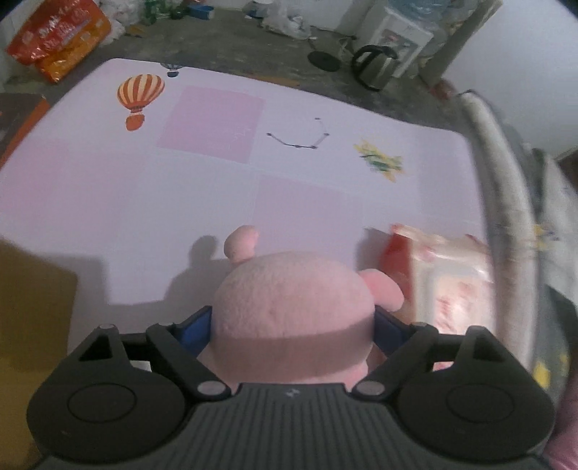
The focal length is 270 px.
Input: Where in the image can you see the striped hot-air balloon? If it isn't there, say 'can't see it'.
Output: (140, 94)
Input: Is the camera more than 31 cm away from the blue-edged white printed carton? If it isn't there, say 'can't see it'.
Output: can't see it
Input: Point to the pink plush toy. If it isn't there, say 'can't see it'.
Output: (292, 307)
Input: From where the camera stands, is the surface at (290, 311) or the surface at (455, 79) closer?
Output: the surface at (290, 311)
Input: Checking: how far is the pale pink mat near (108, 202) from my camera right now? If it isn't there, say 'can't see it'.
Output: around 19.4 cm
